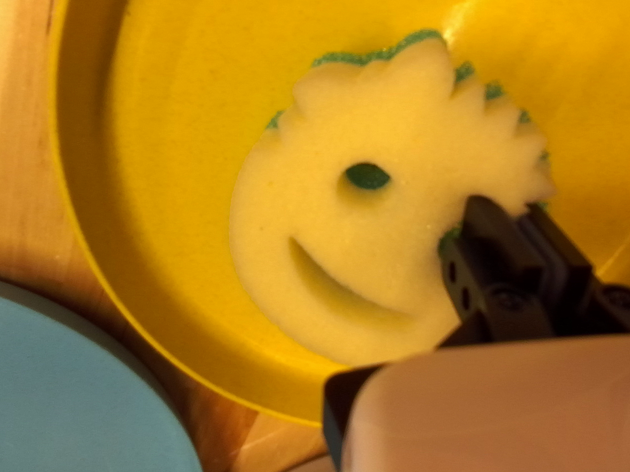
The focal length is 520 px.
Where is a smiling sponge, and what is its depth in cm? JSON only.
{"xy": [399, 138], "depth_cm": 13.9}
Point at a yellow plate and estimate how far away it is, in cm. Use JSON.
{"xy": [627, 58], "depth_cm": 18.9}
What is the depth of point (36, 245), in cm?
21.5
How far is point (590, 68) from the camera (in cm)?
19.0
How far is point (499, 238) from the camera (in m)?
0.128
